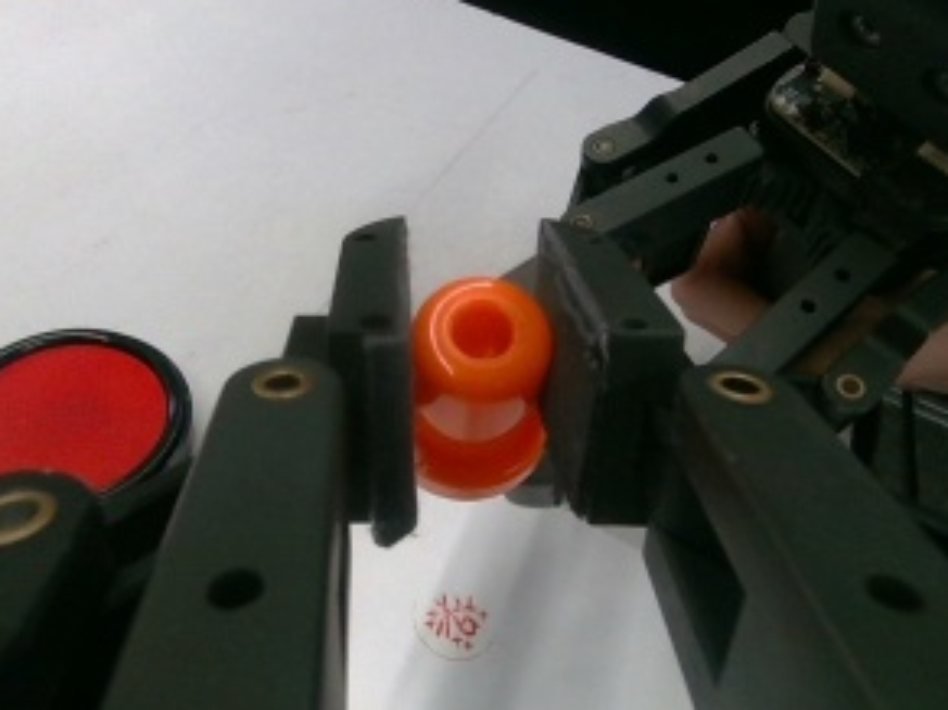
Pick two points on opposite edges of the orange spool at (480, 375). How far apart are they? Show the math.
True size: about 3.4 cm
Edge pixels: (480, 278), (480, 496)
Size in the image = 496 - 278 = 218 px
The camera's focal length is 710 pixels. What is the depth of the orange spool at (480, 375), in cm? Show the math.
Depth = focal length * true size / size in the image = 710 * 3.4 / 218 = 11.1 cm
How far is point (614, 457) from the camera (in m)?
0.09
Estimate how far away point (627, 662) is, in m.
0.20
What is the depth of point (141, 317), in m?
0.25
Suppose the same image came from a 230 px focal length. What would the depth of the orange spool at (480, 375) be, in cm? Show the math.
Depth = focal length * true size / size in the image = 230 * 3.4 / 218 = 3.6 cm
